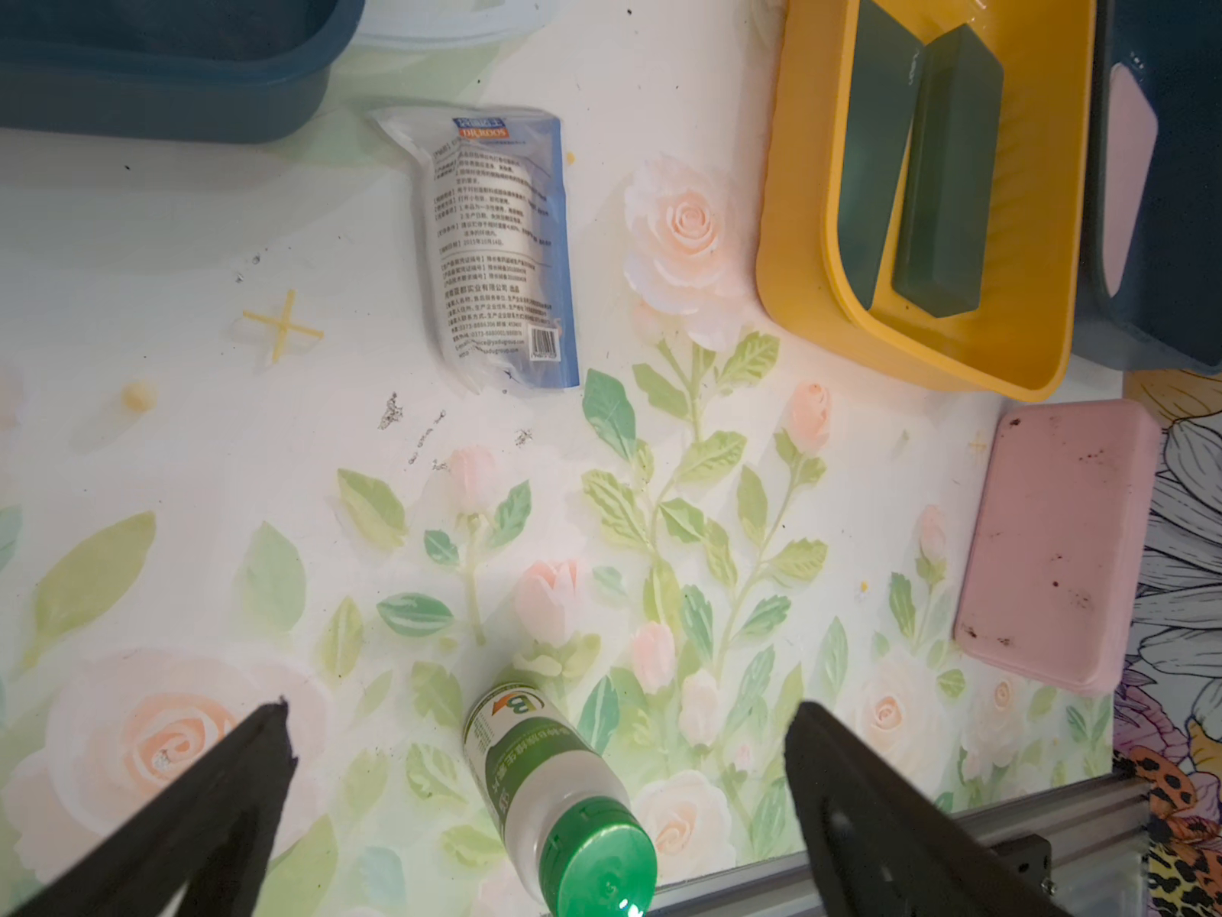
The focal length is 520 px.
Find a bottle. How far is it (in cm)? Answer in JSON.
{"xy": [578, 845], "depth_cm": 17.3}
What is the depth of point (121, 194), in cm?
21.2
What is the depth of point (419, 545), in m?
0.26
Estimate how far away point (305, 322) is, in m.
0.24
